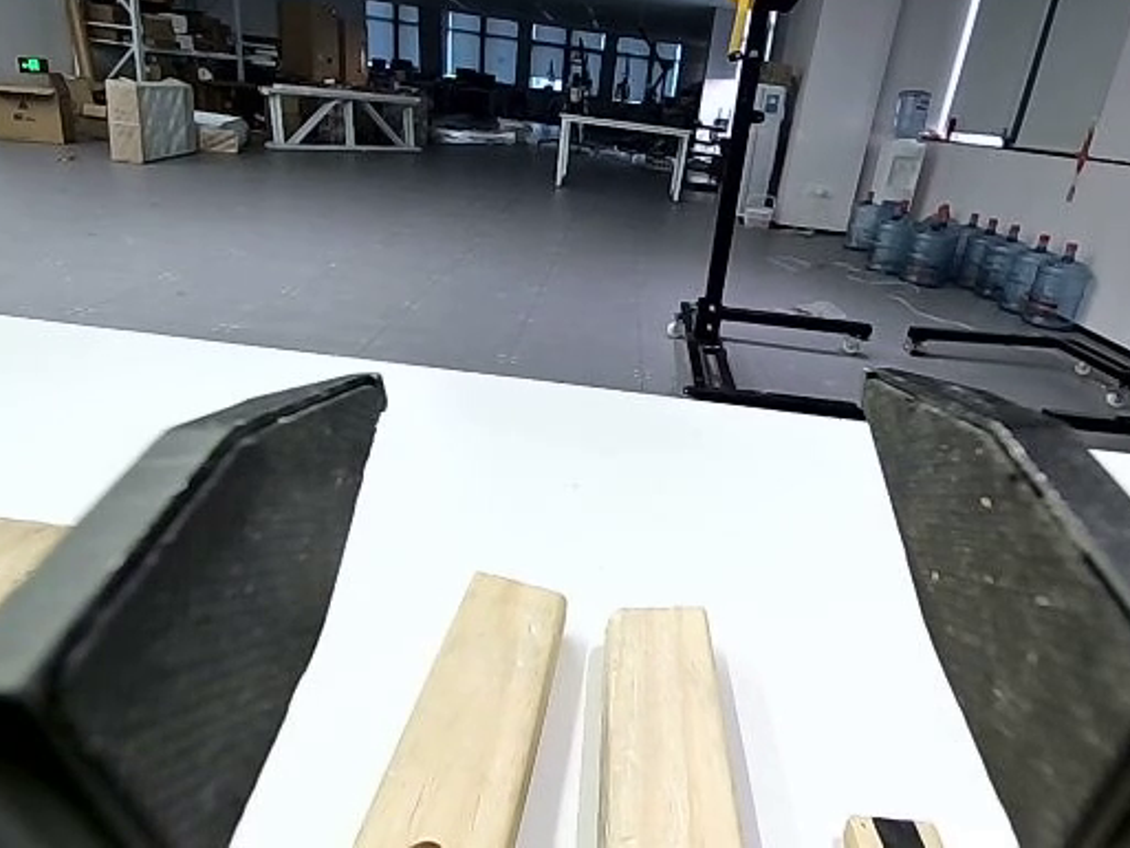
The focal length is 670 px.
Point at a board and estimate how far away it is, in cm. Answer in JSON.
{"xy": [457, 780], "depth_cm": 17.7}
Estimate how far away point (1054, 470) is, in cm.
6.3
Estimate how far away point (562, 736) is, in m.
0.219
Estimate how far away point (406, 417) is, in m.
0.403
